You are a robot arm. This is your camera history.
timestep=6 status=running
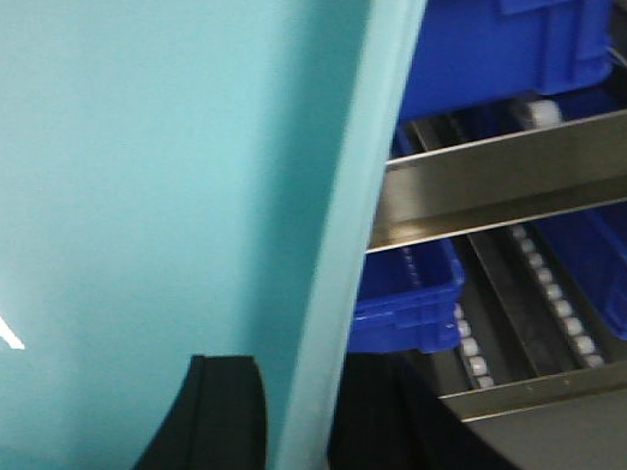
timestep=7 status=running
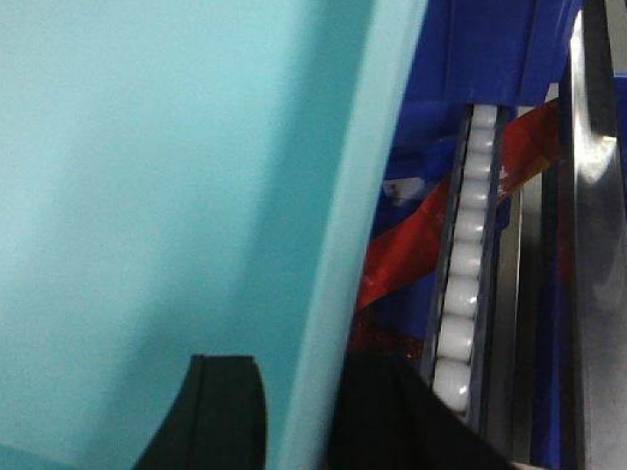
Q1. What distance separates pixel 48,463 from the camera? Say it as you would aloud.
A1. one hundred eighty-seven millimetres

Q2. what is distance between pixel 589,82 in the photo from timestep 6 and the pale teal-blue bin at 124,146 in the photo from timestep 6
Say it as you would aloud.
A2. four hundred forty-three millimetres

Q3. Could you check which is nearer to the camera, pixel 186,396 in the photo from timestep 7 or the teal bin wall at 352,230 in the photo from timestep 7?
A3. pixel 186,396 in the photo from timestep 7

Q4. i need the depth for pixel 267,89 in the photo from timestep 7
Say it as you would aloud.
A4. two hundred seven millimetres

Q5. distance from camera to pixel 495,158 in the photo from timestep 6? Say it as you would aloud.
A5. four hundred eighty-four millimetres

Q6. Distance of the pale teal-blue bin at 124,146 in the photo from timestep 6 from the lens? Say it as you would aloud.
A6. one hundred sixty-nine millimetres

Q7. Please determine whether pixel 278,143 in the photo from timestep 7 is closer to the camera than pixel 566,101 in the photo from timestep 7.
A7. yes

